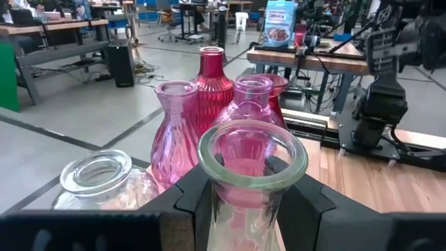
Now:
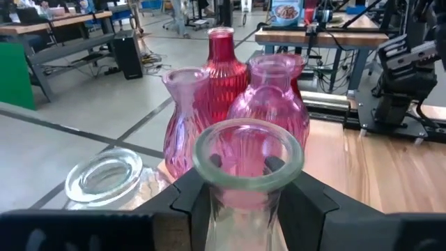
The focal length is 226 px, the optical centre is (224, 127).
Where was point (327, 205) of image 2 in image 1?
on the gripper
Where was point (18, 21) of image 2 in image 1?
[11, 21]
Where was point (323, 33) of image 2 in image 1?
[311, 57]
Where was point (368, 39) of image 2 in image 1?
[353, 65]
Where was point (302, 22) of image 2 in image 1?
[292, 45]
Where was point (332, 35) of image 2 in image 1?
[320, 59]
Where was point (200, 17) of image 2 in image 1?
[195, 32]
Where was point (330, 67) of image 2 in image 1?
[318, 89]
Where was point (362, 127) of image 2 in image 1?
[341, 147]
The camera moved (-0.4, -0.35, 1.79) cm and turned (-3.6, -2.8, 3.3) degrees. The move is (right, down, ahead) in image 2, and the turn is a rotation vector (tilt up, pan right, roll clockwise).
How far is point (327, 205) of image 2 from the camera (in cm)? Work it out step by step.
Same point in image 1: it moves with the camera, so can't triangulate
Depth by eye ≈ 6.3 cm
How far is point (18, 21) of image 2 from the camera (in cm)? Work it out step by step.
Same point in image 1: (11, 21)
Lens distortion: small
Corrected for the turn = (11, 21) rotated by (3.6, 2.8, -3.3) degrees = (19, 20)
Shift in x = 19 - 18 = 1 px, too small to triangulate
Depth by eye ≈ 276.4 cm
